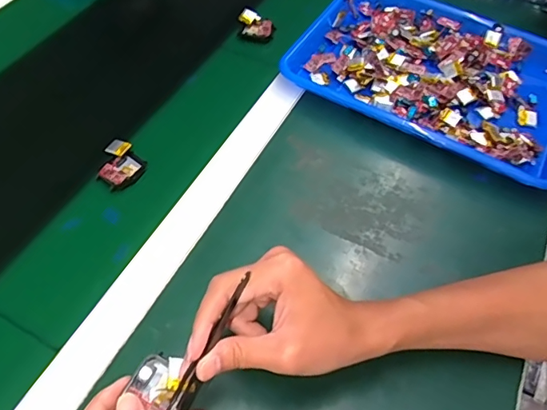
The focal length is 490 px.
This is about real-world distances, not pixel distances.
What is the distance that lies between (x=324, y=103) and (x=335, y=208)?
152 mm

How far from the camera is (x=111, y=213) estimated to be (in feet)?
1.59

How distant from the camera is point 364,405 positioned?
0.40 m

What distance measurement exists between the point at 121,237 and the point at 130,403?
18.4 cm

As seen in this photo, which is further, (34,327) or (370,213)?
(370,213)

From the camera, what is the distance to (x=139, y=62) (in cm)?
131.1

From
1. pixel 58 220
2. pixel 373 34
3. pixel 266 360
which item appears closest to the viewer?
pixel 266 360

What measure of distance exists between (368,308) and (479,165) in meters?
0.25

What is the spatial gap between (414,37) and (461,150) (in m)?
0.20

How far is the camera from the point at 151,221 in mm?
504

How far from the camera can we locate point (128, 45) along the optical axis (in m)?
1.28

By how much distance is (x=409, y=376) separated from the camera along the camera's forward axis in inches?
15.93

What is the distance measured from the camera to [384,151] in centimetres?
56.1

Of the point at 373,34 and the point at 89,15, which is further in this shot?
the point at 89,15

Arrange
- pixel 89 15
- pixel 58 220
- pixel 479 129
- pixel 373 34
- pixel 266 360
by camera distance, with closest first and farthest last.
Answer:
pixel 266 360 < pixel 58 220 < pixel 479 129 < pixel 373 34 < pixel 89 15

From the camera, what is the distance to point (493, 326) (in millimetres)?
390

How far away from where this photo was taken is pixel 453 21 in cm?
65.6

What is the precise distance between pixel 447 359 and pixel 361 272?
10.0cm

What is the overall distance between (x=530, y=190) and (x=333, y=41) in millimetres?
294

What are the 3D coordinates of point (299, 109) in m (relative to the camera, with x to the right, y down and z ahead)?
(0.031, -0.115, 0.580)

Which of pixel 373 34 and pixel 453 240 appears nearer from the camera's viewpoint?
pixel 453 240

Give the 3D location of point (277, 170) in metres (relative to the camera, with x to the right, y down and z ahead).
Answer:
(0.003, -0.037, 0.514)

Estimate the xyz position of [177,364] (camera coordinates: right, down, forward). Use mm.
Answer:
(-68, 112, 351)
